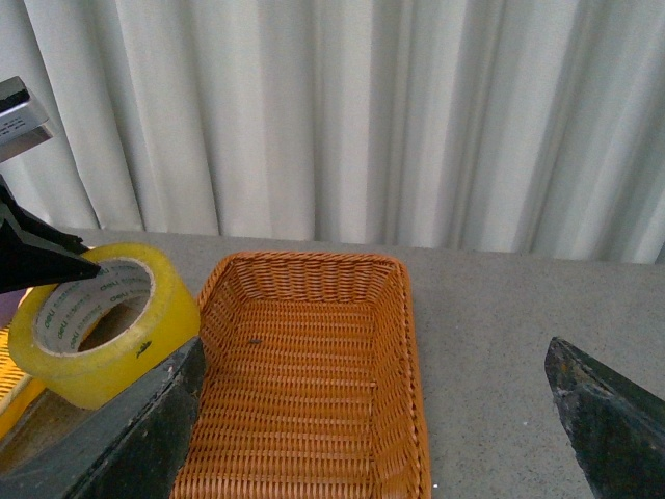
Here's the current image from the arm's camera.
Give the 3D distance separating pixel [136, 368] and pixel [600, 456]. A rough figure will do.
~249 millimeters.
From the camera, how far is pixel [522, 153]? A rough figure will do.
~617 millimeters.
I need the actual distance from pixel [127, 208] to pixel [344, 182], not the on-screen one. A rough figure will do.
~390 millimeters.
Along the viewing direction, how far away is pixel [600, 456]? A rough figure will do.
~82 millimeters.
Which of the two, pixel [127, 208] or pixel [337, 59], is further from the camera?
Pixel [127, 208].
Guess how far pixel [344, 182] is from the lens. A rough figure will do.
~678 millimeters.
Find the distance between pixel [81, 101] and the camera. A rough figure will do.
~615 millimeters.
From where this photo was taken, how far away is pixel [136, 368]? A rough figure will do.
~256 millimeters.
